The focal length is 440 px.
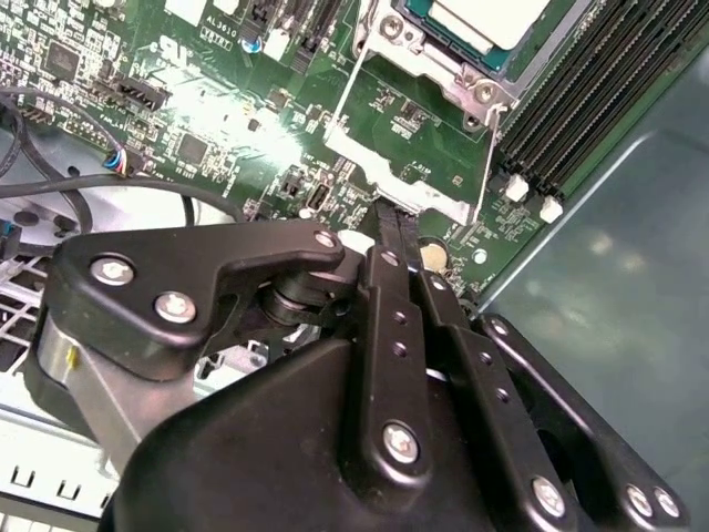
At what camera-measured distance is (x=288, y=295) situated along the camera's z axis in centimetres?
10.8

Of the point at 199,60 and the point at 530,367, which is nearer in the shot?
the point at 530,367

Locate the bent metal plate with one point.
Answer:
[411,184]

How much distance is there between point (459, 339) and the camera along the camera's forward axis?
0.321 ft

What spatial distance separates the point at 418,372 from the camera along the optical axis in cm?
7.9

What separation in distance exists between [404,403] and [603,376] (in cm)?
11.8

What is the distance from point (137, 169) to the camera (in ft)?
0.655

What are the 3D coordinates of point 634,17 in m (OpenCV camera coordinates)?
(0.109, -0.096, 0.169)

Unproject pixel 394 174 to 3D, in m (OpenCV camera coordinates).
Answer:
(0.020, -0.041, 0.203)

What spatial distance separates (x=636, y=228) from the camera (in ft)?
0.560

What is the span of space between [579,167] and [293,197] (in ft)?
0.437

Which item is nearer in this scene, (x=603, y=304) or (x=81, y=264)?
(x=81, y=264)

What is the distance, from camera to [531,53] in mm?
175

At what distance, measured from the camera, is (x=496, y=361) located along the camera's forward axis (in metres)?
0.095

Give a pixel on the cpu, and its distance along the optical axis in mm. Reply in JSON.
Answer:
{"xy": [486, 18], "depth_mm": 162}

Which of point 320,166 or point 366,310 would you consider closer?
point 366,310

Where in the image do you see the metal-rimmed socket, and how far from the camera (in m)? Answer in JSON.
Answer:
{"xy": [470, 93], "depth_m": 0.180}

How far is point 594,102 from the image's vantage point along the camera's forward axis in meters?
0.185

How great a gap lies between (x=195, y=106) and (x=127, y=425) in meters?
0.157
